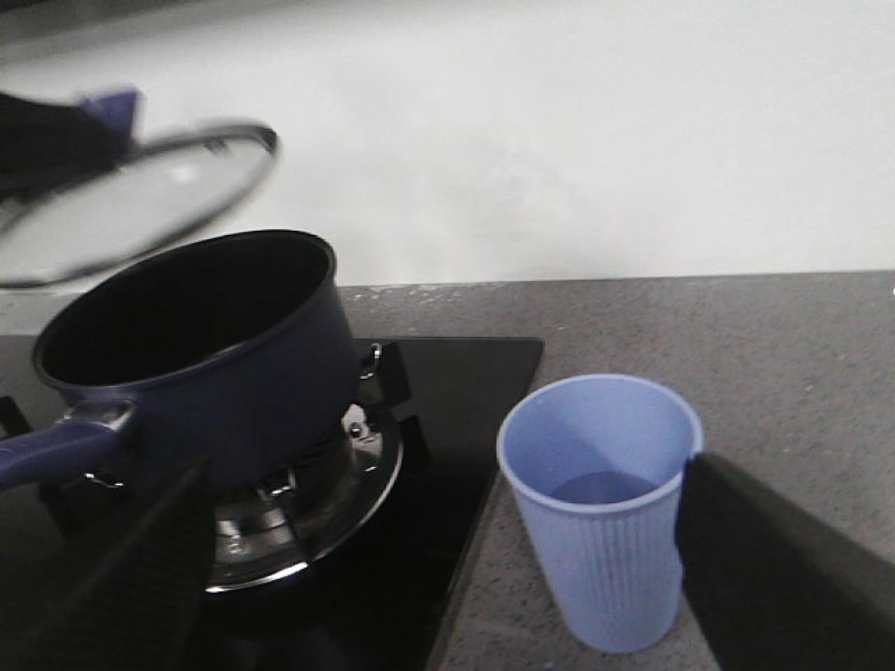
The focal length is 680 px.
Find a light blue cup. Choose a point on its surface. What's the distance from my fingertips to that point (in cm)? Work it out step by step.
Where the fingertips would meet: pixel (457, 506), depth ≈ 11.7 cm
Light blue cup: pixel (595, 448), depth ≈ 32.1 cm
Forward = object depth − fingertip depth = 32.1 − 11.7 = 20.4 cm
Right of the fingertips ≈ 6.6 cm
Down from the fingertips ≈ 2.8 cm
Distance = √(forward² + right² + down²) = √(20.4² + 6.6² + 2.8²) = 21.6 cm
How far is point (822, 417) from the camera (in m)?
0.41
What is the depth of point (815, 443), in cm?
39.4
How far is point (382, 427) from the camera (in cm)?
46.1
